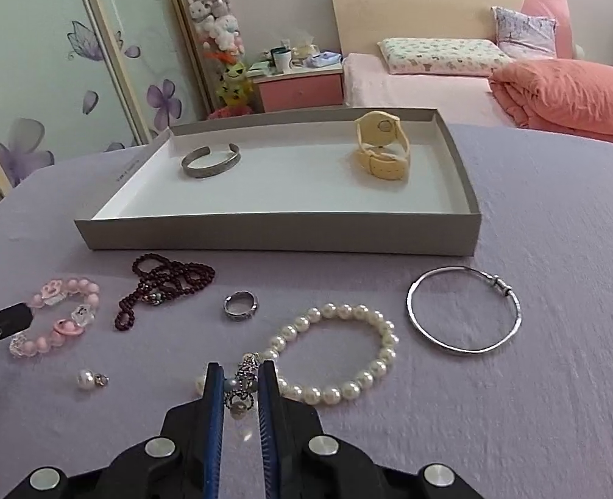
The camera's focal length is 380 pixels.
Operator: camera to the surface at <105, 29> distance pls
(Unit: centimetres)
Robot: The surface at <105, 29> has a depth from the camera of 119.4 cm.
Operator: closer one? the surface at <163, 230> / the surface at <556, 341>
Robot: Between the surface at <163, 230> and the surface at <556, 341>, the one more in the foreground is the surface at <556, 341>.
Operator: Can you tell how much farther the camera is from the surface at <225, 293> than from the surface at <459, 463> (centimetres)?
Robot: Relative to the camera, the surface at <225, 293> is deeper than the surface at <459, 463> by 10.3 cm.
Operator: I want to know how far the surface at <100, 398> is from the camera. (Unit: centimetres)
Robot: Judging by eye, the surface at <100, 398> is 18.8 cm from the camera.
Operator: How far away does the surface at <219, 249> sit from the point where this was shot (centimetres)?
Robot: In camera coordinates, the surface at <219, 249> has a depth of 28.2 cm.
